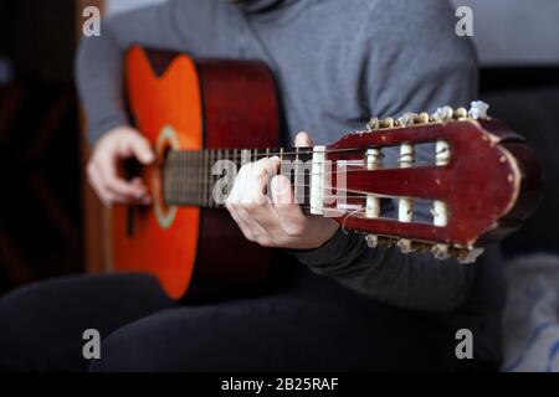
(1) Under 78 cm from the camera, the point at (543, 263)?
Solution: no
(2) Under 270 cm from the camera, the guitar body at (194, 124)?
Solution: yes
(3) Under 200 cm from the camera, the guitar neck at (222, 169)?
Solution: yes
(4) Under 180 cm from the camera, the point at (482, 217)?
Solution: yes
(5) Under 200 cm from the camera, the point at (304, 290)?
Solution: yes
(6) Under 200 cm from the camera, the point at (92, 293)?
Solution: yes
